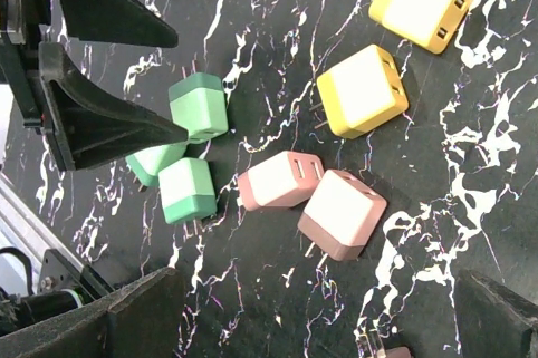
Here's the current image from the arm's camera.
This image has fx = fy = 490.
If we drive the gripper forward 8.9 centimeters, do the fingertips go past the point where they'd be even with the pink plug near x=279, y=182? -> No
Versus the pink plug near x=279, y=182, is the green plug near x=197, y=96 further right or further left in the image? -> Left
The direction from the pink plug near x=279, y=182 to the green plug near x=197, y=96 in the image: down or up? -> Up
